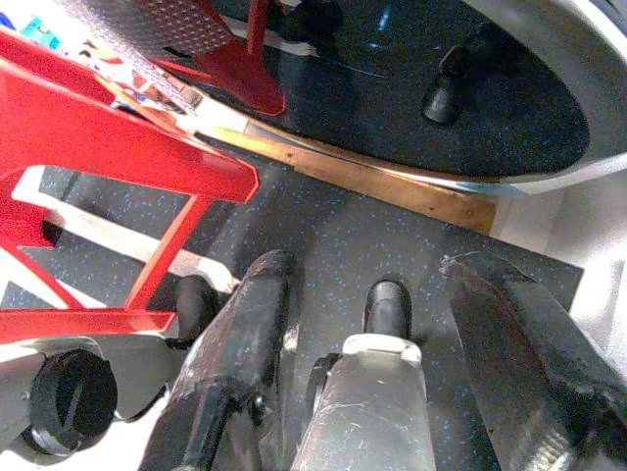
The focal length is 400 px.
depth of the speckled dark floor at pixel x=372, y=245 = 0.651 m
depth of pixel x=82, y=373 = 0.360 m
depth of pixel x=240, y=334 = 0.063 m
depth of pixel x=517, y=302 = 0.069 m
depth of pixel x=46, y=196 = 0.775 m
